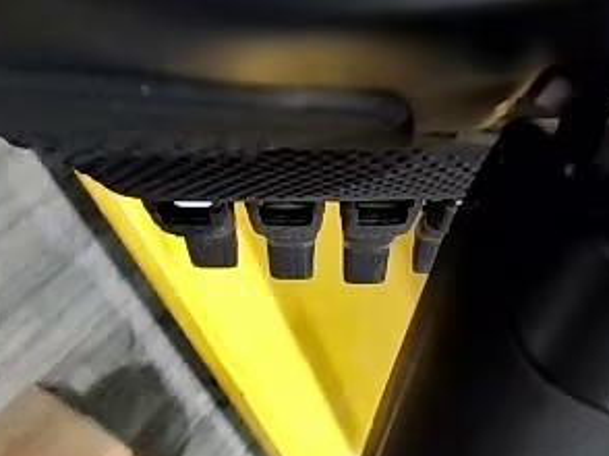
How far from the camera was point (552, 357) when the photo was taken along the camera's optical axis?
58 mm

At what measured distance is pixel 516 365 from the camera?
2.38 inches

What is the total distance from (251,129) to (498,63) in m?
0.02

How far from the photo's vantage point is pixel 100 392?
0.78 meters

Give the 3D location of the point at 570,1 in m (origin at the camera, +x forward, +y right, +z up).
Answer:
(0.047, 0.019, 0.016)

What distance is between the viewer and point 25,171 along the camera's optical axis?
0.67 metres

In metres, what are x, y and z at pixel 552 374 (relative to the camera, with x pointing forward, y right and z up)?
(0.058, 0.024, -0.014)

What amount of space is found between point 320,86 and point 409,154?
1.59 inches

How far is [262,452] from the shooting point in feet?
3.40

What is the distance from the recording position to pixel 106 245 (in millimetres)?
751

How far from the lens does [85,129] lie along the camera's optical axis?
0.06 m

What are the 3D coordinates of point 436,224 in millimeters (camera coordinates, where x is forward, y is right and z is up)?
(146, 31, 1)

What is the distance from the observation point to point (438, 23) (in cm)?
4.9

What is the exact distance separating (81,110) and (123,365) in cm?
78.6

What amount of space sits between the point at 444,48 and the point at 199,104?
2.1cm

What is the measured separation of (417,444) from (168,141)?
4.3 cm

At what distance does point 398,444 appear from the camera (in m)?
0.07

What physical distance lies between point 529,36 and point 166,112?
0.03 m
